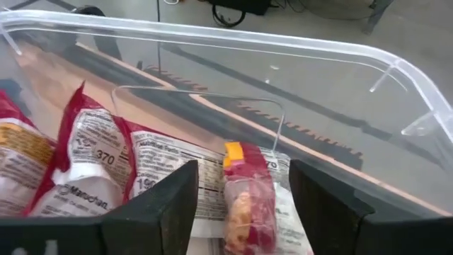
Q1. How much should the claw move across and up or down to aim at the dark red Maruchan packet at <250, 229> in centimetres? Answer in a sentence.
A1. Getting the TCP in line with the dark red Maruchan packet at <250, 229> takes 0.3 centimeters right and 3.7 centimeters down.

